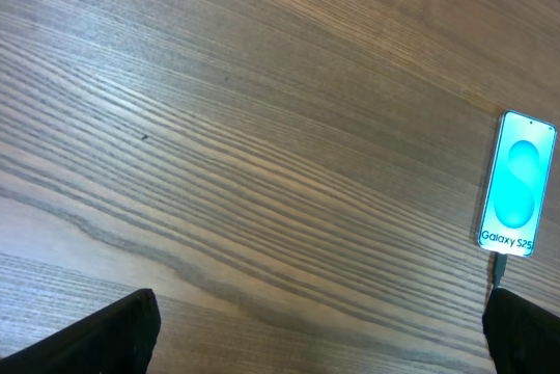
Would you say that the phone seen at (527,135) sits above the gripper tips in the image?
yes
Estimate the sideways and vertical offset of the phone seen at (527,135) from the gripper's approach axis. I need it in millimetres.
215 to the right, then 34 down
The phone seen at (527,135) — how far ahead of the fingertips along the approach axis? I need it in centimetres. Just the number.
27.3
